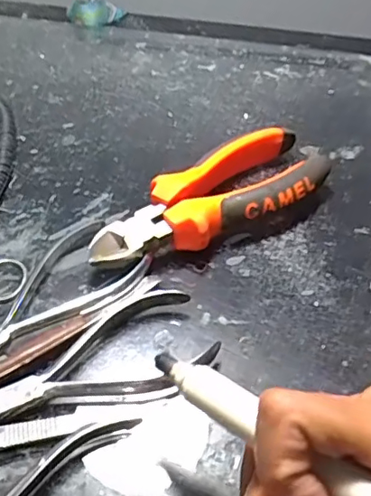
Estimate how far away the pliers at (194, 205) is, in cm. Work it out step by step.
Opposite edges: (93, 265), (325, 155)
Physical size across the line of sight ≈ 14.6 cm
Apparent size = √((325 - 93)² + (265 - 155)²) = 257 px
Focal length ≈ 560 px
Distance from the camera = focal length · physical size / apparent size = 560 · 14.6 / 257 = 31.8 cm
